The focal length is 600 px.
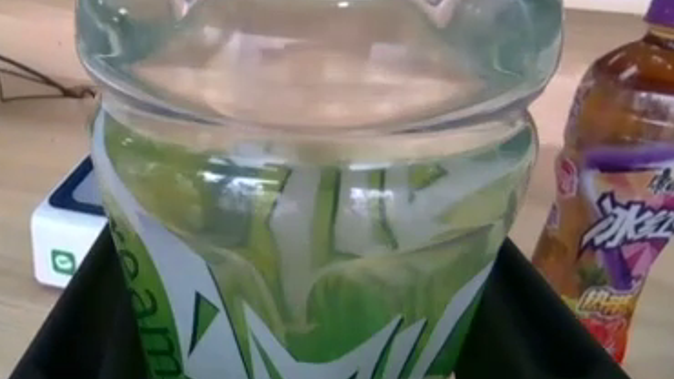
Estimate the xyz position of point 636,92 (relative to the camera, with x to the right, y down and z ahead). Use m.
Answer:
(0.130, -0.042, 0.287)

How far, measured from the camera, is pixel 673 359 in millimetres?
384

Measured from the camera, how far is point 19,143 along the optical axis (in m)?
0.57

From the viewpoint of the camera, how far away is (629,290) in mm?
324

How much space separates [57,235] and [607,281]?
1.012ft

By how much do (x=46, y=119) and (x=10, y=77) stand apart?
14.2 cm

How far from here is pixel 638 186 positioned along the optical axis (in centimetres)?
29.1

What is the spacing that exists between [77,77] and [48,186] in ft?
0.91

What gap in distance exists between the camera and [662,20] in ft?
0.93

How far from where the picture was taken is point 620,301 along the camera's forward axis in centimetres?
32.6

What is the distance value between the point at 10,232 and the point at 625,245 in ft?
1.37

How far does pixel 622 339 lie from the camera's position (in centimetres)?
34.4

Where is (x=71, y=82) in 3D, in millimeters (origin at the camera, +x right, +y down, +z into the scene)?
(-334, -135, 722)

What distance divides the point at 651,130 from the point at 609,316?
0.338ft

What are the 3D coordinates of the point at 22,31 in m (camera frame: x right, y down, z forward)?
(-0.398, -0.201, 0.719)

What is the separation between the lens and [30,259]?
413 mm

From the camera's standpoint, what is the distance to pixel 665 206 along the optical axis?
294 millimetres
